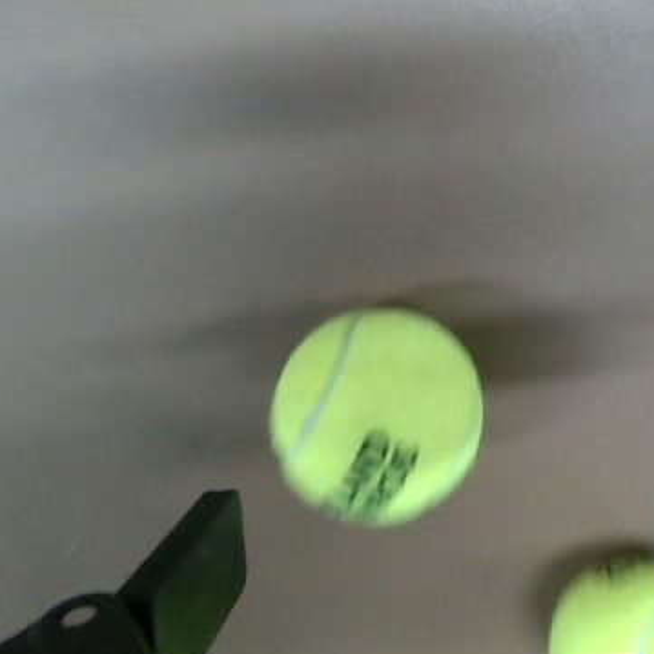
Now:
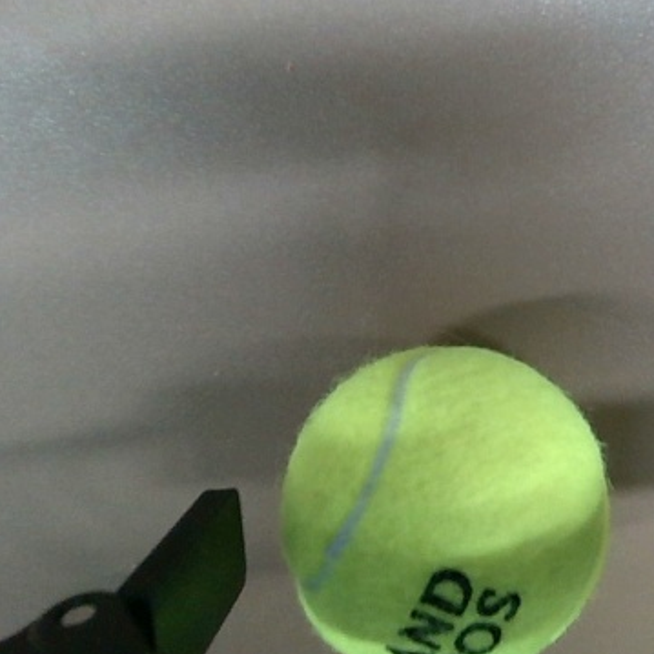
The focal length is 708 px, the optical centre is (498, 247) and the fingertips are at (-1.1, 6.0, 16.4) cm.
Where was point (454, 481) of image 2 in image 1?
[379, 388]
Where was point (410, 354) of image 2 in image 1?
[364, 310]
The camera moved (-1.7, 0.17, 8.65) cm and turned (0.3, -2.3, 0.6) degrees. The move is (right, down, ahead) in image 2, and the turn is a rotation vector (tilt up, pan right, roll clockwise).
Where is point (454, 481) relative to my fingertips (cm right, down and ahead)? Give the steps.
Same point in image 1: (379, 388)
Lens distortion: small
With the camera's turn undone = (379, 388) rotated by (-0.3, 2.3, -0.6) degrees = (409, 392)
Disparity in y = 392 - 481 = -89 px
Pixels from centre = 392 - 247 = 145 px
Depth = (focal length * move down - pixels from centre * move ahead) / disparity = (708 * 0.17 - 145 * 8.65) / (-89) = (120.36 - 1254.25) / (-89) = -1133.89 / (-89) = 12.7 cm
Right of the camera = (x - centre x) * depth / focal length = (454 - 498) * 12.7 / 708 = -0.8 cm
Down from the camera = (y - centre y) * depth / focal length = (481 - 247) * 12.7 / 708 = 4.2 cm
From the fingertips = (right, down, depth) - fingertips = (-0.8, 4.2, 12.7) - (-1.1, 6.0, 16.4) = (0.3, -1.8, -3.7) cm
Is that point where the fingertips would close? no
